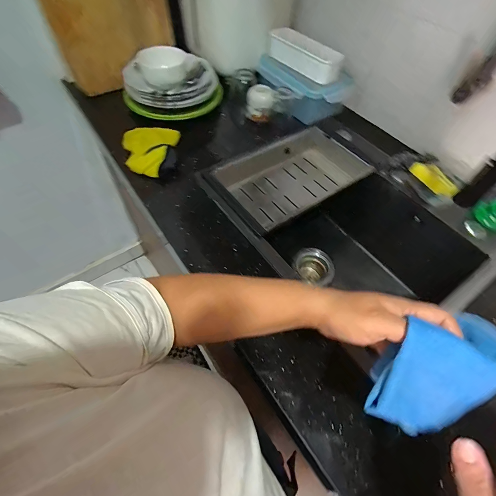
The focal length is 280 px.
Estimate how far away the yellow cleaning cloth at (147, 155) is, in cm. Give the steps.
Edges: (121, 141), (179, 141)
Physical size: about 12.9 cm
Size in the image = 179 - 121 = 58 px
Depth = focal length * physical size / size in the image = 280 * 12.9 / 58 = 62.3 cm
